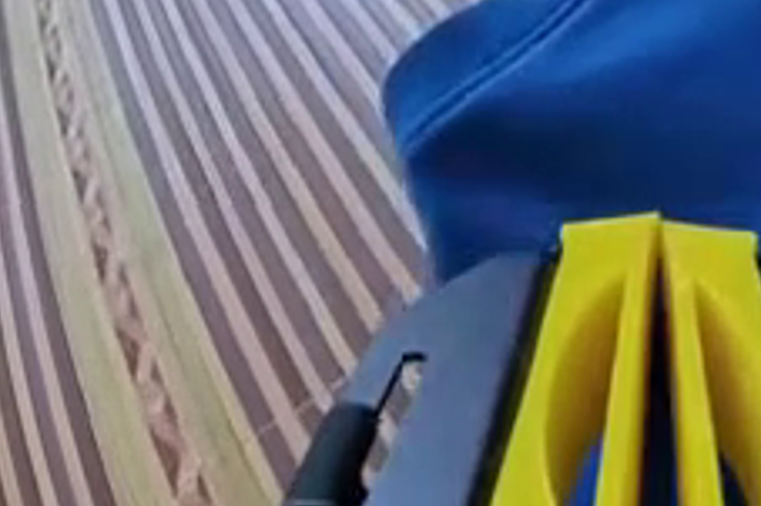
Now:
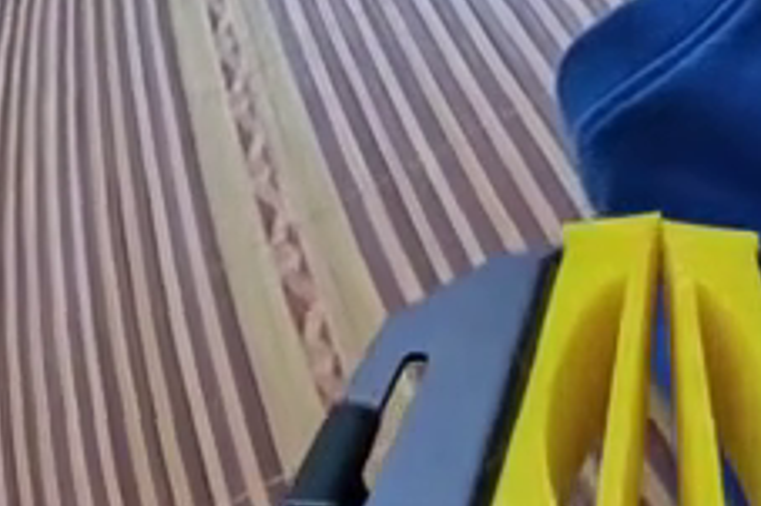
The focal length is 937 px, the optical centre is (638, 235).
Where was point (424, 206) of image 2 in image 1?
[248, 229]
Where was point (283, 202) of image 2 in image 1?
[115, 243]
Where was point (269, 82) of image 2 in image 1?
[103, 124]
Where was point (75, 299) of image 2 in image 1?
out of view
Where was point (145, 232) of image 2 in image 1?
out of view
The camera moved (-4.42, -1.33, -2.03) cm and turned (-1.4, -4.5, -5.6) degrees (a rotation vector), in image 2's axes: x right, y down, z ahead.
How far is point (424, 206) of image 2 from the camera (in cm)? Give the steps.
Match in image 1: (248, 229)
Lens distortion: too large to triangulate
Depth ≈ 47.9 cm
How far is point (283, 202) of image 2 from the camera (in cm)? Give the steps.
Match in image 1: (115, 243)
Lens distortion: too large to triangulate
Depth ≈ 50.3 cm
